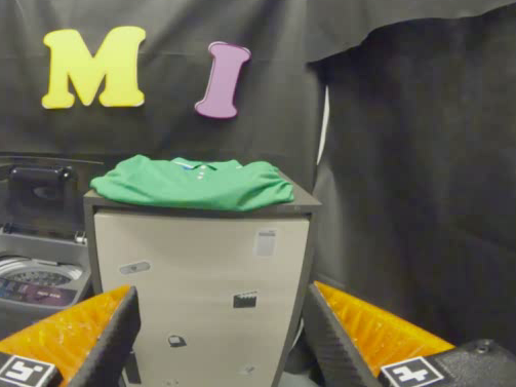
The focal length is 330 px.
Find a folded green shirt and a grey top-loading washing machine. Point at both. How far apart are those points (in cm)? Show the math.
Folded green shirt: at (192, 184), depth ≈ 55.9 cm
Grey top-loading washing machine: at (15, 282), depth ≈ 56.2 cm
Difference across the image ≈ 48.0 cm
Depth difference = 56.2 − 55.9 = 0.3 cm
Distance = √(difference across the image² + depth difference²) = √(48.0² + 0.3²) = 48.0 cm
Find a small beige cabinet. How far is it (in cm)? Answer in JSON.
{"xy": [199, 311], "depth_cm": 54.8}
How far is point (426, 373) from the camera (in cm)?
6.2
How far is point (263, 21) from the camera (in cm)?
107.1
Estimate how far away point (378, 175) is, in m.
0.83
